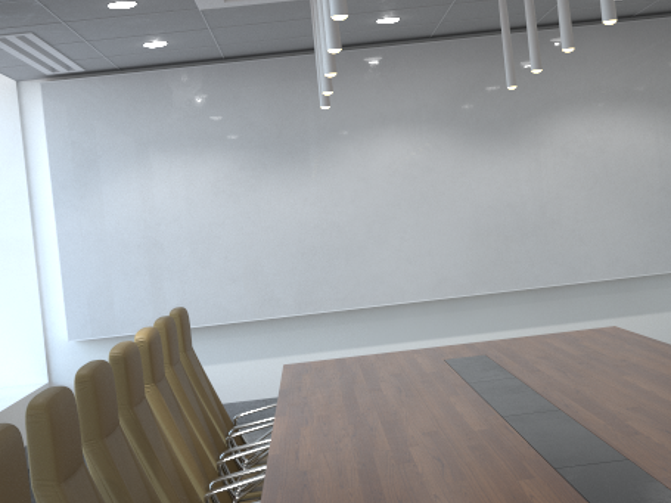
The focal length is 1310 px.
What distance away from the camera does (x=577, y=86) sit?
12520mm

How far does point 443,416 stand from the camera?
19.4 ft

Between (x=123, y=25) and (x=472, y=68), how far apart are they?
3825 millimetres

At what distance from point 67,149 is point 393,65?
3.19 m

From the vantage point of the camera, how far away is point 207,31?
10789 millimetres

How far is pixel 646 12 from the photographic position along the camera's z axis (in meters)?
12.5

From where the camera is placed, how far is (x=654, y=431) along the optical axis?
4.98 meters

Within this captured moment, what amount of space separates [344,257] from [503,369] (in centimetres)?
526

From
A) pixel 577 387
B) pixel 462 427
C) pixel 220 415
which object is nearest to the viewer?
pixel 462 427

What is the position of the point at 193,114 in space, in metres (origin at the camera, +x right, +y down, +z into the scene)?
(-1.34, -1.31, 12.45)

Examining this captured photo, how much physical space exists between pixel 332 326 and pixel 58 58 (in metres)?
3.65

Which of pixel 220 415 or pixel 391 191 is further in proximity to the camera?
pixel 391 191

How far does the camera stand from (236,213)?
12.5m

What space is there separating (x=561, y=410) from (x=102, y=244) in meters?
7.49

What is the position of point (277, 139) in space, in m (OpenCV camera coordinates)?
(-0.55, -1.07, 12.47)

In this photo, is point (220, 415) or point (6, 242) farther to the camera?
point (6, 242)

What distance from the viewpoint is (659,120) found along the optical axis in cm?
1254

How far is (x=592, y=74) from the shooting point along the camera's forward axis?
1252 centimetres

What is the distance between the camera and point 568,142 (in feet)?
41.1

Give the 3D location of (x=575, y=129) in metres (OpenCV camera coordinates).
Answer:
(2.32, -1.18, 12.53)

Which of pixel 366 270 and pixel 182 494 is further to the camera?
pixel 366 270

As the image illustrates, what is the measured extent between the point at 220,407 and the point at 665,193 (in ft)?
19.7

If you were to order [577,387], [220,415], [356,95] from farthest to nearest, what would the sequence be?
[356,95], [220,415], [577,387]
